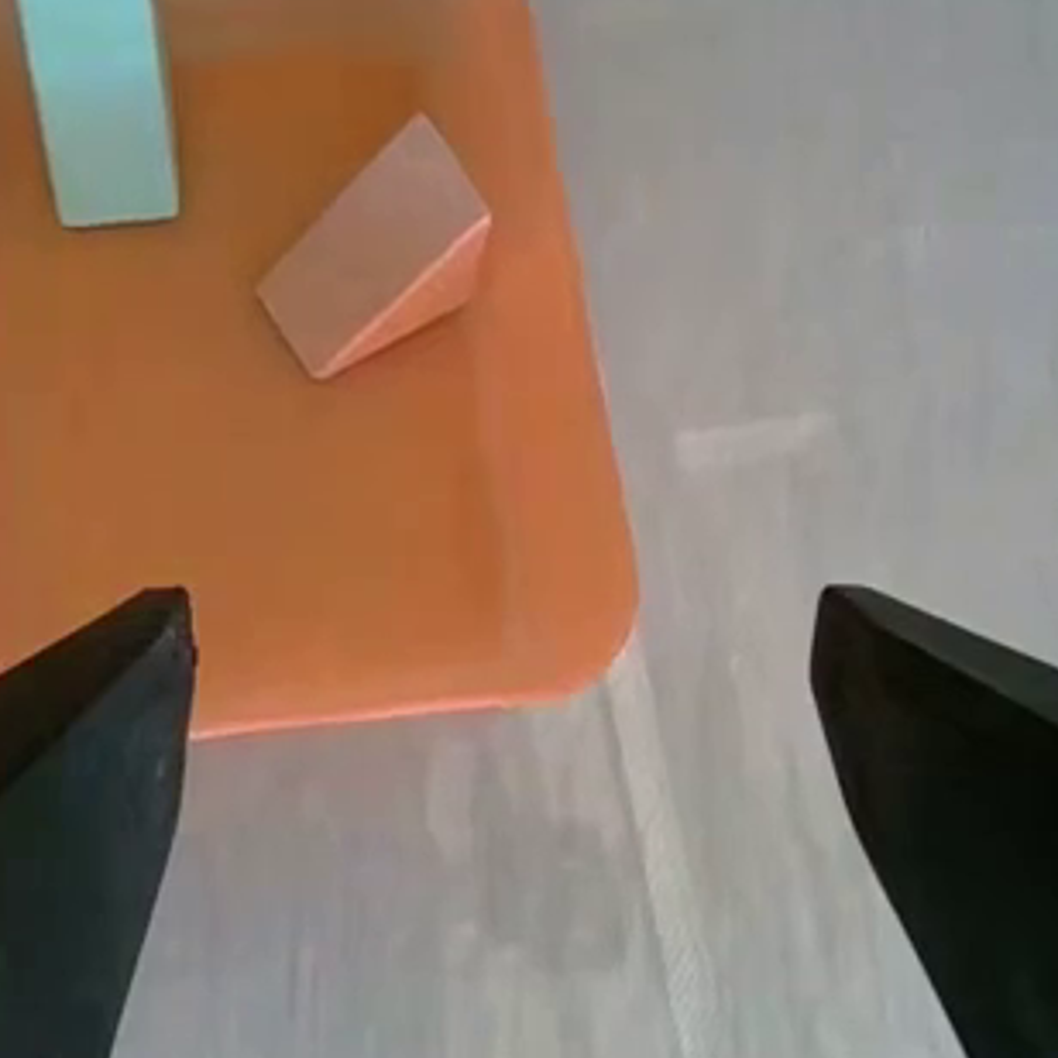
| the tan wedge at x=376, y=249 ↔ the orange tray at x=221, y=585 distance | 0.081 meters |
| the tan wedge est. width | 0.034 meters |
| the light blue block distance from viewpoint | 0.250 meters |
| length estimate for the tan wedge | 0.055 meters |
